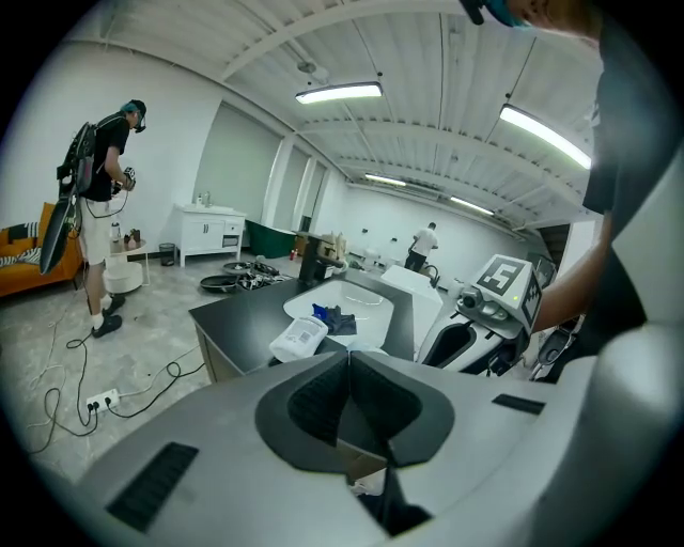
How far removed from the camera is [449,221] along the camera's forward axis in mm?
4156

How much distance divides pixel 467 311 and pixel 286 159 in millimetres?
4066

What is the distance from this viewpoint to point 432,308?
1640mm

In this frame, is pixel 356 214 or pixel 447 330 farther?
pixel 356 214

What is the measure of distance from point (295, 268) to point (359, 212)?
126.52 inches

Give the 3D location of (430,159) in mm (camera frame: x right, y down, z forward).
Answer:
(1755, -2328, 2695)

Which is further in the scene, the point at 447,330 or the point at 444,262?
the point at 444,262

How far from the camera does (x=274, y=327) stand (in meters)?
0.335

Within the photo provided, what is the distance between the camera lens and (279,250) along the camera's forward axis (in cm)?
316.3

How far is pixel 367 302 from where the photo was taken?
0.749 meters

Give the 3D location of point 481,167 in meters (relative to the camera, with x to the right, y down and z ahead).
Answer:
(2.467, -1.909, 2.076)

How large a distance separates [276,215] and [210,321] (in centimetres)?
385.0

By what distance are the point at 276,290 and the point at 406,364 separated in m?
0.482

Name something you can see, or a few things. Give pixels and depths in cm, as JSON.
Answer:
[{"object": "blue cap", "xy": [320, 312], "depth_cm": 39.5}]

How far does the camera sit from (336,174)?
14.923 ft

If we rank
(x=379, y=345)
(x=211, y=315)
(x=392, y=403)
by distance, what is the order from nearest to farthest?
(x=392, y=403) → (x=211, y=315) → (x=379, y=345)

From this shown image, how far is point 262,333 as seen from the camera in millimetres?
305

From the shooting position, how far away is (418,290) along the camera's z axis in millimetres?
1844
